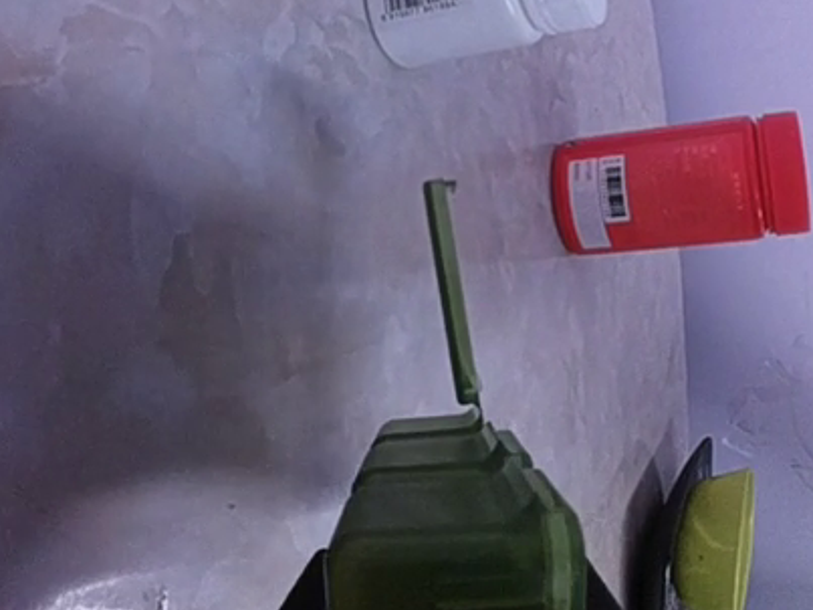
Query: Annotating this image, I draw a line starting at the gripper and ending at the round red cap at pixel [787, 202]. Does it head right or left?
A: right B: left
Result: A: right
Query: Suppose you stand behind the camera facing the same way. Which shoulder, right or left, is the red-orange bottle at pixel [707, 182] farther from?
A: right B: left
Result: B: left
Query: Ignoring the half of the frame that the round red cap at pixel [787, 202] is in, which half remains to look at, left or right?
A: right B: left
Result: B: left
